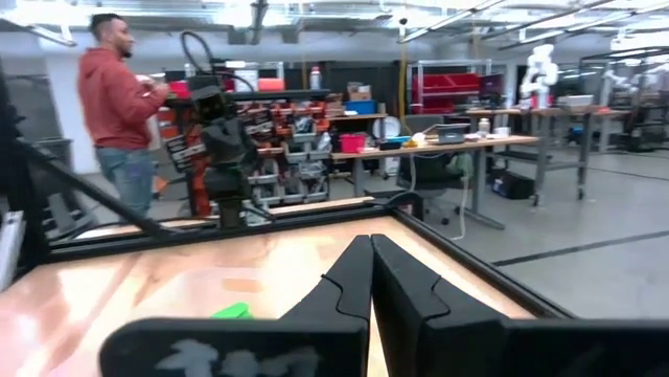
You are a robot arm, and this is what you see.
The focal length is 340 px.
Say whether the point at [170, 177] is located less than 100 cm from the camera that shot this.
No.

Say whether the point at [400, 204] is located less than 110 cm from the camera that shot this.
Yes.

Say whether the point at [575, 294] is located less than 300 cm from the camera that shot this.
Yes.

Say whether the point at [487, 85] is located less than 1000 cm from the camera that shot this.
Yes.

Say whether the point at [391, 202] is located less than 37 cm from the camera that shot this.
No.

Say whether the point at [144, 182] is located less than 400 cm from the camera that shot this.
Yes.

